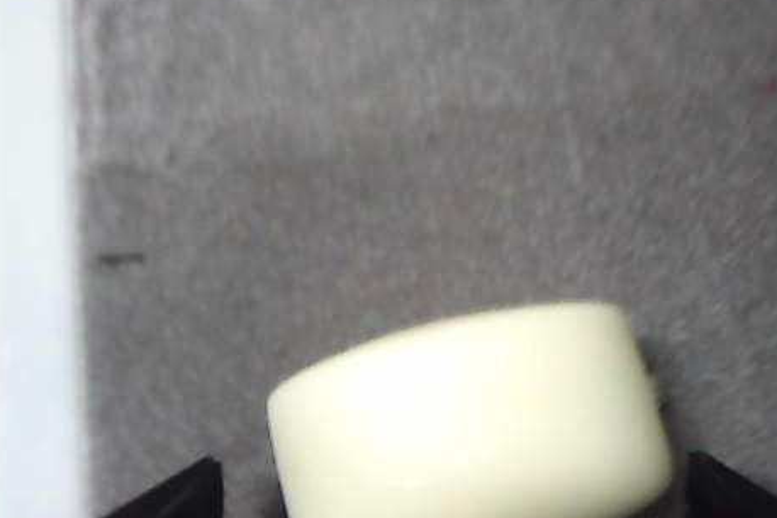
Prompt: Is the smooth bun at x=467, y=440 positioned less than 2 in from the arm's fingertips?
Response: Yes.

